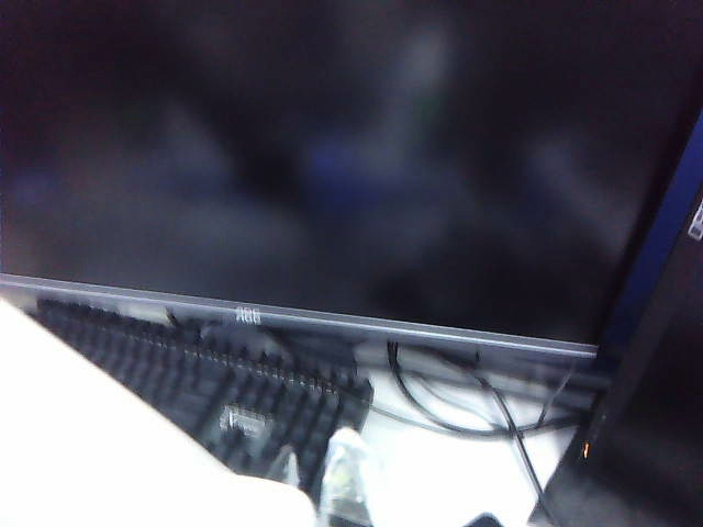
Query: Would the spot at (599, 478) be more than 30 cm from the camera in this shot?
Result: yes
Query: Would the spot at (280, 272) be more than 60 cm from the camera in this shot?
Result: no
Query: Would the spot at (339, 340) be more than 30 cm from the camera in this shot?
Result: yes
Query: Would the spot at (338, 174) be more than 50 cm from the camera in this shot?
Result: no
